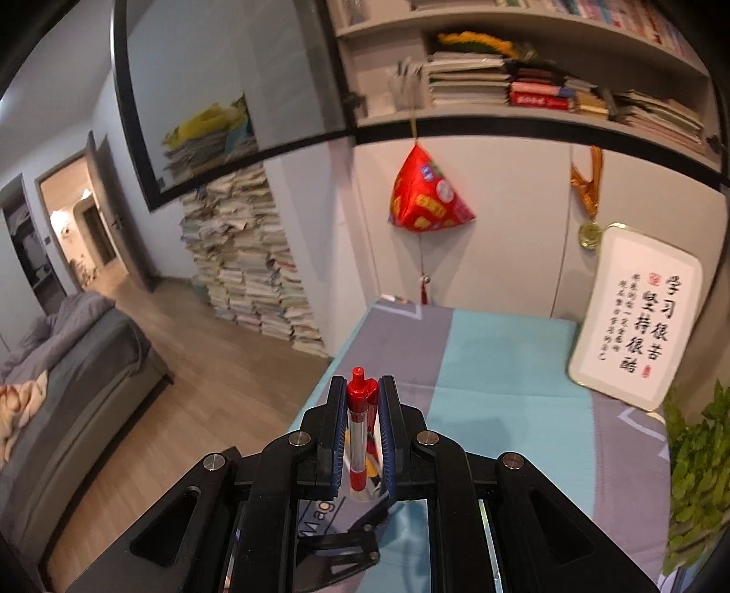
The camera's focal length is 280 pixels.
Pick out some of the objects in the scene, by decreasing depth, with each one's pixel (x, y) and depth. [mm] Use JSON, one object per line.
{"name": "stack of books", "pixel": [232, 228], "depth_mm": 1070}
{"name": "pen holder", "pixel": [405, 90], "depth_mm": 499}
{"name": "gold medal", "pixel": [590, 233], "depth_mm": 457}

